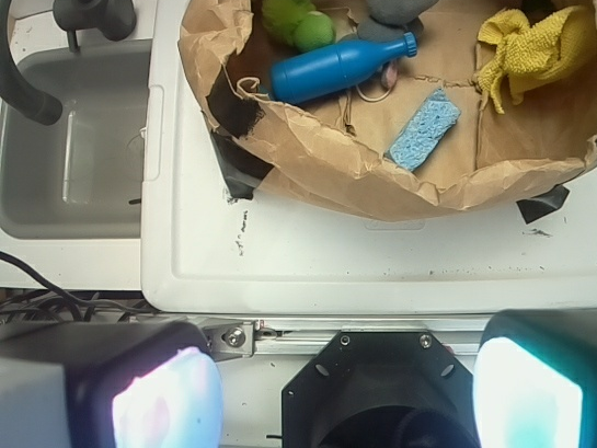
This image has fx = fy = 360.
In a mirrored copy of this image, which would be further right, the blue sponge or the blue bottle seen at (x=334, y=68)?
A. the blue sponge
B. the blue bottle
B. the blue bottle
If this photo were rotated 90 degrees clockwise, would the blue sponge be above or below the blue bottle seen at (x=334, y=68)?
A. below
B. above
A. below
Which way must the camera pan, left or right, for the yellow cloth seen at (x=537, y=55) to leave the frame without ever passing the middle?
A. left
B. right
A. left
